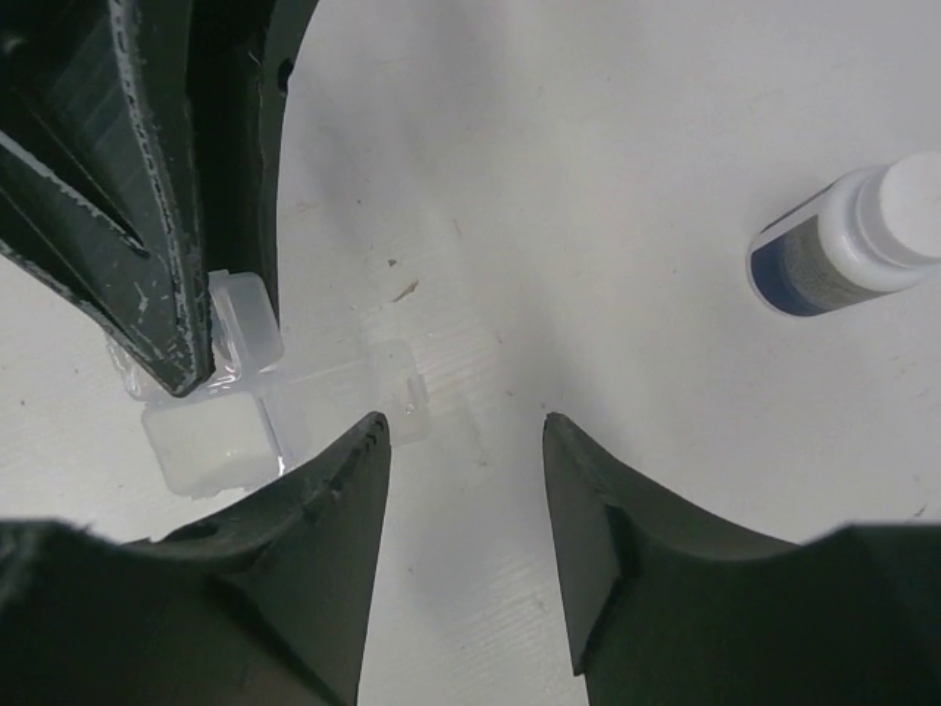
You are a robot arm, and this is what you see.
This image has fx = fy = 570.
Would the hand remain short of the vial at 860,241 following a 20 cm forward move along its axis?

Nope

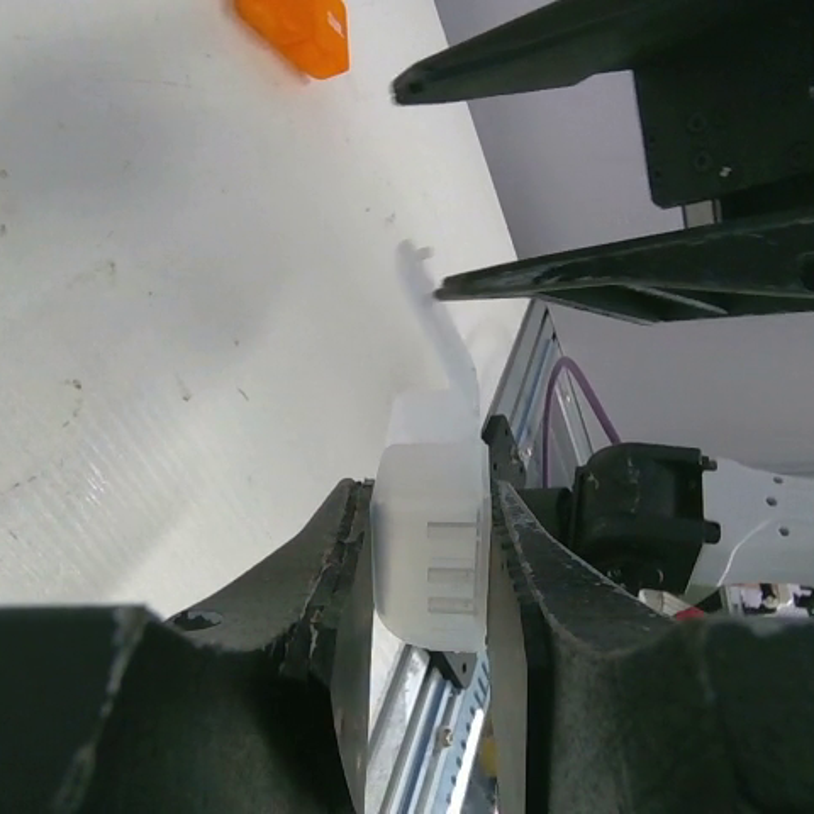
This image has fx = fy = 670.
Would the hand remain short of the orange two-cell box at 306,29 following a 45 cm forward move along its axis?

Nope

